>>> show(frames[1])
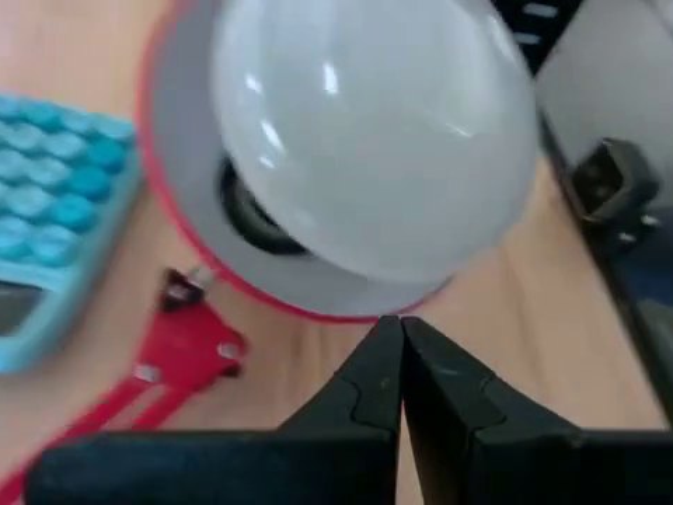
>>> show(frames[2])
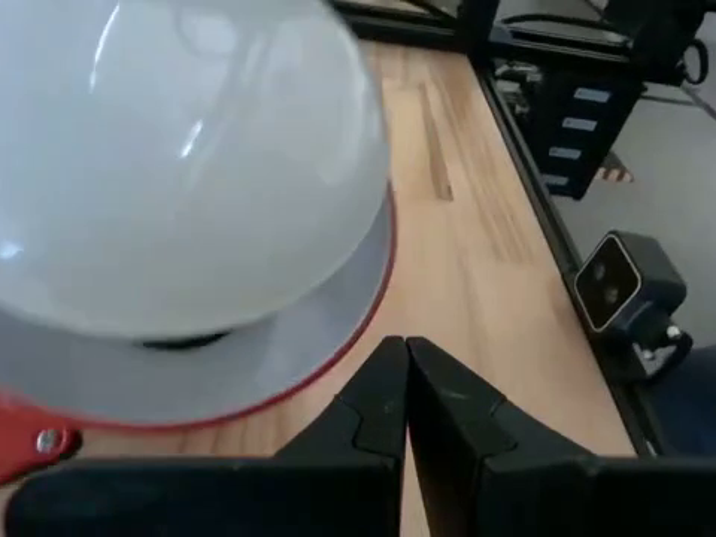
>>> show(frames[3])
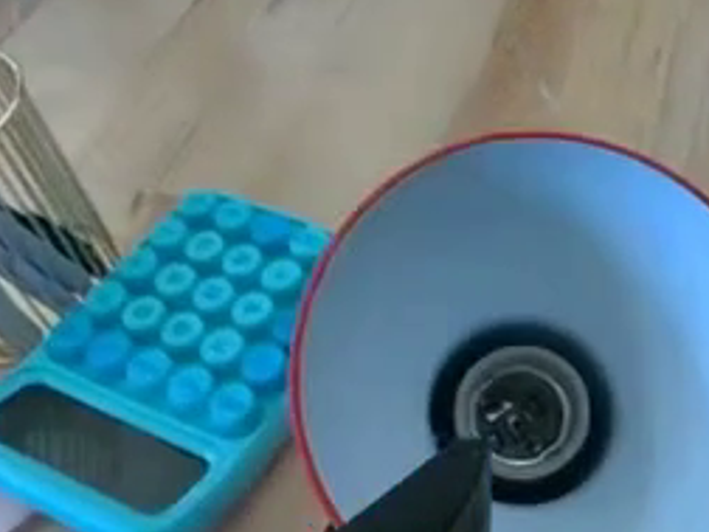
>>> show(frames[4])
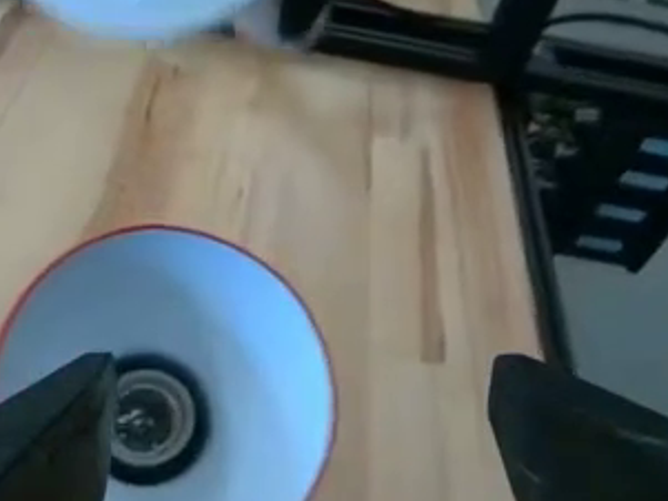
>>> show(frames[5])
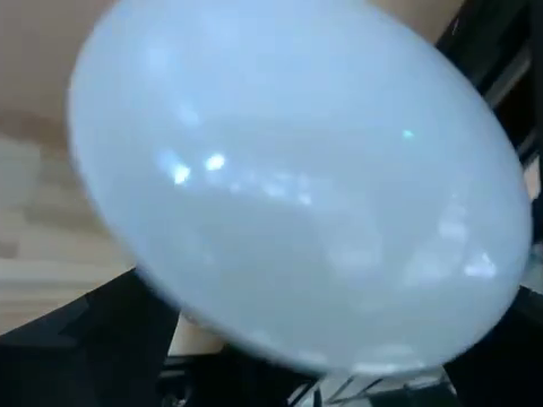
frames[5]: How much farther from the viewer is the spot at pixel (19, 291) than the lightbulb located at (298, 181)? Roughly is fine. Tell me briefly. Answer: Close to 9cm.
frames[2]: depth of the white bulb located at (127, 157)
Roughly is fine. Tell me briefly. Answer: Somewhere near 7cm.
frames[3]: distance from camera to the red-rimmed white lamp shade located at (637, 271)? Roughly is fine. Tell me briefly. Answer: 23cm from the camera.
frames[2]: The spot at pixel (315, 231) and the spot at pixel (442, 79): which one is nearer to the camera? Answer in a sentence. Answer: The spot at pixel (315, 231) is nearer.
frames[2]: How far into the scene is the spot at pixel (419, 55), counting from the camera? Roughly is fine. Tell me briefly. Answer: 57cm.
